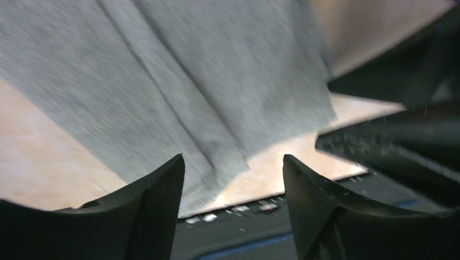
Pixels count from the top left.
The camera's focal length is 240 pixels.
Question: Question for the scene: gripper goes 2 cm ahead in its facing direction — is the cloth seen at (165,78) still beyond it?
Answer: Yes.

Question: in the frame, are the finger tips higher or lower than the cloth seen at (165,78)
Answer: Lower.

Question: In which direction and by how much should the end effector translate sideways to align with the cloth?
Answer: 4.7 cm left.

